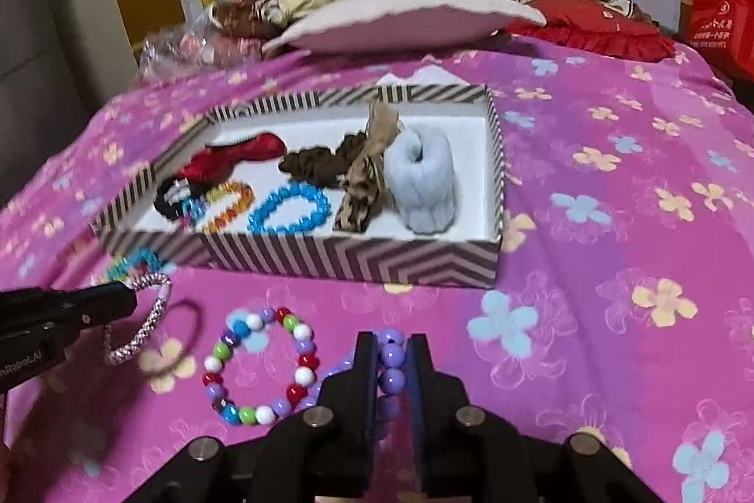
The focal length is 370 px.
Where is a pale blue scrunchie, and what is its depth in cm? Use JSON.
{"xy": [420, 172], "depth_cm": 20.7}
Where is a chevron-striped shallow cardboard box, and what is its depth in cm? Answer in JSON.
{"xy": [343, 256], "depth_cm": 20.2}
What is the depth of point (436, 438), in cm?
7.1
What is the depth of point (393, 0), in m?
0.472
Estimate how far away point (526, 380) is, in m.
0.158
